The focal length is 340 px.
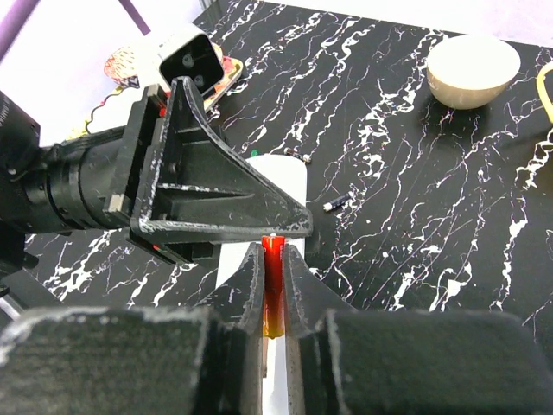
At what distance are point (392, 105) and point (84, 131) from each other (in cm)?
53.4

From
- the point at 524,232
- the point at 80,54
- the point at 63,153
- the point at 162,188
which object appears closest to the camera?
the point at 162,188

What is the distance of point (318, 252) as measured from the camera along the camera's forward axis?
1.381 ft

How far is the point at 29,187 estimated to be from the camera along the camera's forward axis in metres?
0.202

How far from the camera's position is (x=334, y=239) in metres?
0.426

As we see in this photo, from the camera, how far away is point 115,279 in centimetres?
45.1

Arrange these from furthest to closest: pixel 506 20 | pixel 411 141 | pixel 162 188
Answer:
pixel 506 20
pixel 411 141
pixel 162 188

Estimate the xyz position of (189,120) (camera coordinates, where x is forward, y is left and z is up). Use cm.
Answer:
(19.9, 5.3, 5.3)

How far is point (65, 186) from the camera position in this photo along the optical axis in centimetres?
19.7

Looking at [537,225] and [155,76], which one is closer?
[155,76]

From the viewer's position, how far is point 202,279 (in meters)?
0.429

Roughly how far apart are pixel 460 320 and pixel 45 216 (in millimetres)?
239

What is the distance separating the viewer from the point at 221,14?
760 mm

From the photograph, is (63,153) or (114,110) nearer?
(63,153)

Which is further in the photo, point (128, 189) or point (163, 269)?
point (163, 269)

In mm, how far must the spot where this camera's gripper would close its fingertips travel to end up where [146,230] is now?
64

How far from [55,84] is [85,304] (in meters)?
0.417

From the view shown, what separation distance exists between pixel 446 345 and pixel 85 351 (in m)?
0.035

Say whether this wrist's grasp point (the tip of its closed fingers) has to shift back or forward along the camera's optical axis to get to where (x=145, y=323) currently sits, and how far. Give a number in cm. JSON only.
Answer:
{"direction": "back", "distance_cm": 11.6}

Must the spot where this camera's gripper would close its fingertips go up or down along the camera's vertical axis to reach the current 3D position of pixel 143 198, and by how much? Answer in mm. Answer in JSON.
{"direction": "up", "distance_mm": 26}

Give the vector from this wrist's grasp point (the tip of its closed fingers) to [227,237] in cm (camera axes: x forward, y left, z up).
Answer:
(1.8, 2.4, 0.7)

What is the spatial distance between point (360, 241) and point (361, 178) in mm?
96

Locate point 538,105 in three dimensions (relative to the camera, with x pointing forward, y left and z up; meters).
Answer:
(0.478, -0.370, 0.150)

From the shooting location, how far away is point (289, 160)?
0.198 metres

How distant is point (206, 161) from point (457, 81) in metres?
0.438

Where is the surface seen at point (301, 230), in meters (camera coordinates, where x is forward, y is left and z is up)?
(0.161, -0.010, -0.009)

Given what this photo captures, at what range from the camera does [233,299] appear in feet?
0.284
